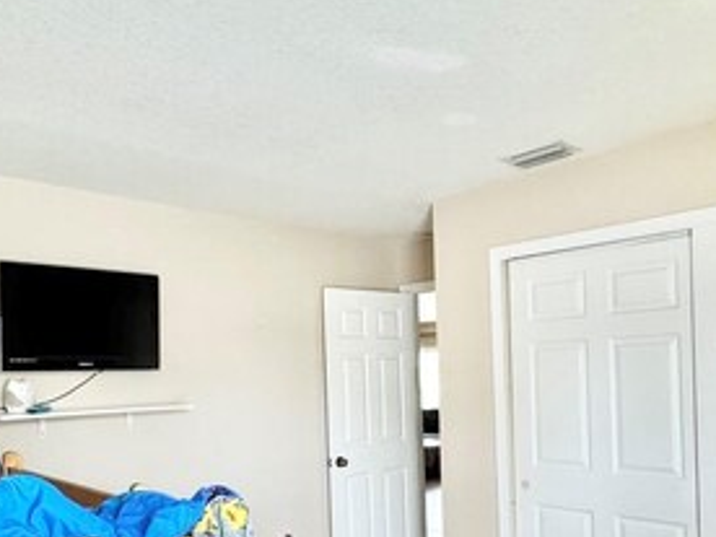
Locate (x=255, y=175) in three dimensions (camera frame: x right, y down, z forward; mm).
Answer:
(-468, -378, 2933)

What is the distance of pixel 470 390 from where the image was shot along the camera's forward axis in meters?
3.15

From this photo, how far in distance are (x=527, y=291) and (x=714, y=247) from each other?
0.79 m

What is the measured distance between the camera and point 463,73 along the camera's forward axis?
6.78 feet

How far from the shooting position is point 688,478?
7.96ft

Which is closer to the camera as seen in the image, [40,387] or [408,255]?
[40,387]

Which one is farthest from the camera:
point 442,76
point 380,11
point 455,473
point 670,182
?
point 455,473

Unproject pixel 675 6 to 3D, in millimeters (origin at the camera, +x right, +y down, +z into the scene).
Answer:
(789, -625, 1761)

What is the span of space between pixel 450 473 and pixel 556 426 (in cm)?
64

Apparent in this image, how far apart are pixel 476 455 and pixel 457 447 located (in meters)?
0.11

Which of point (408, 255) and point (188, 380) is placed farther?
point (408, 255)

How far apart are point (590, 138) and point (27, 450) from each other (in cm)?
270

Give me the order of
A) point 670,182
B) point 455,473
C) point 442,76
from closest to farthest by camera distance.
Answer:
point 442,76 < point 670,182 < point 455,473

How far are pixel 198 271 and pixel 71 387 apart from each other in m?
0.92

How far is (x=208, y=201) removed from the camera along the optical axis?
3.32 m

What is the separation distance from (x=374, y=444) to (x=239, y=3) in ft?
9.83

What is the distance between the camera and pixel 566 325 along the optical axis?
2864 millimetres

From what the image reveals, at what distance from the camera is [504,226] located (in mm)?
3138

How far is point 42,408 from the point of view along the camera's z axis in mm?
2616

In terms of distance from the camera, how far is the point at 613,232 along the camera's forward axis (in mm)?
2742

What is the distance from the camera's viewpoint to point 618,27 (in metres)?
1.85

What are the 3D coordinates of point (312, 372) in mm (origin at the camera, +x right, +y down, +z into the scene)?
(-291, 679, 3866)

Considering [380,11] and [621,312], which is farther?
[621,312]
